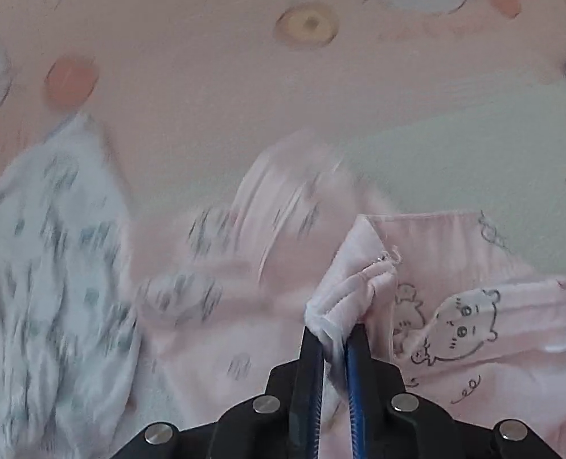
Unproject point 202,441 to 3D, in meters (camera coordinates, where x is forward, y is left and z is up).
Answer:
(0.065, 0.019, -0.045)

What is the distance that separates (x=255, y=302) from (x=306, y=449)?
0.145m

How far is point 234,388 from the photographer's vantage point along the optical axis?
6.80 inches

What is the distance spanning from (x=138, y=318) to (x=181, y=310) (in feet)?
0.091

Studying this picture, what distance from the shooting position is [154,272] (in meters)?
0.206

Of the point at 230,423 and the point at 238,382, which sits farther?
the point at 238,382

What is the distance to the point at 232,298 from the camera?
20.6 centimetres

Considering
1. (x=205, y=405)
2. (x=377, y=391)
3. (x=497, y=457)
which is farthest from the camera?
(x=205, y=405)

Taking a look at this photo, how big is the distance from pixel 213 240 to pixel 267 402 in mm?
159

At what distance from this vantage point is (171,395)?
0.175 metres

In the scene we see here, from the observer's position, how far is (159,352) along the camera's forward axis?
0.613ft

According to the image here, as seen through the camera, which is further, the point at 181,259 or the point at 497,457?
the point at 181,259

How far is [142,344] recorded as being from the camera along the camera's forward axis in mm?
189

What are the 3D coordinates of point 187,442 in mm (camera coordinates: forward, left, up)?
(64, 22, -45)

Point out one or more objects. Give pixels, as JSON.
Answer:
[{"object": "pink garment", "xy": [499, 322]}, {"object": "bed", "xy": [203, 107]}, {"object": "white printed garment", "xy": [26, 299]}]

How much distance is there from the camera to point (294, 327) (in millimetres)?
194

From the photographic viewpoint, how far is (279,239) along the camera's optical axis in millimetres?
222

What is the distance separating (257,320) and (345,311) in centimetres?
10.3
